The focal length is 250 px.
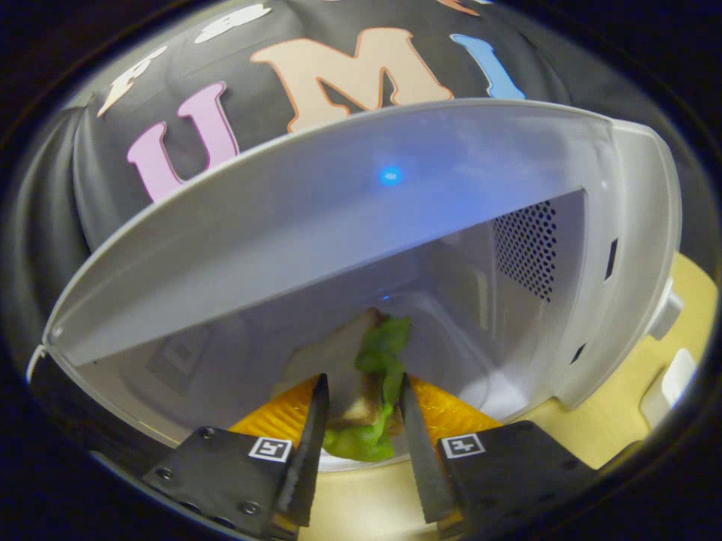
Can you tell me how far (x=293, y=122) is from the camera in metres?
0.357

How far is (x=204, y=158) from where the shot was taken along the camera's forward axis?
0.354m

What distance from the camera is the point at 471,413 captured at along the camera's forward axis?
0.240ft

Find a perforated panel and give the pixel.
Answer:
[532, 248]

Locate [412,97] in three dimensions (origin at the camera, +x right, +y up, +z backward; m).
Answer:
(0.103, 0.396, -0.358)

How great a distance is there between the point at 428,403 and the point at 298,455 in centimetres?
6.2

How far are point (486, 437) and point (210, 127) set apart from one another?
22.69 inches

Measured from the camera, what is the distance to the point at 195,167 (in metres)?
0.356

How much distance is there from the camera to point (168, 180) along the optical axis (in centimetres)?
34.9

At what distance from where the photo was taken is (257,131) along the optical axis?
35.3 centimetres

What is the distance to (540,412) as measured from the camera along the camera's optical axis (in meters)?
0.137

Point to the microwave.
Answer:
(404, 218)

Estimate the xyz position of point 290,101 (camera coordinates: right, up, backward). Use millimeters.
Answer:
(-131, 361, -332)

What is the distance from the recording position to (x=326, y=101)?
0.344 m

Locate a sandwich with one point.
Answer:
(367,376)

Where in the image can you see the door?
(59, 406)

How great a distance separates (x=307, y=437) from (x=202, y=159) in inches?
20.44

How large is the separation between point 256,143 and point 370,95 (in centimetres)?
23.9
